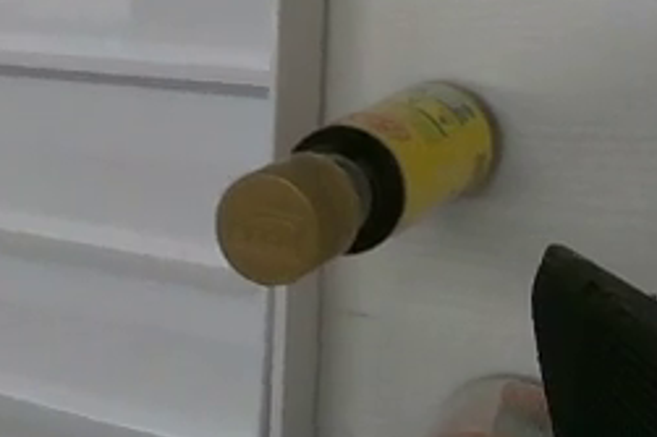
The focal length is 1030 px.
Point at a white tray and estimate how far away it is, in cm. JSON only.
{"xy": [40, 14], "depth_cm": 43.8}
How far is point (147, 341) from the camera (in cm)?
43.7
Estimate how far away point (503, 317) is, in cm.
37.5
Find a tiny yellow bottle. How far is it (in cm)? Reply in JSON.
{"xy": [383, 166], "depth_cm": 27.6}
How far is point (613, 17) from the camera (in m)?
0.343
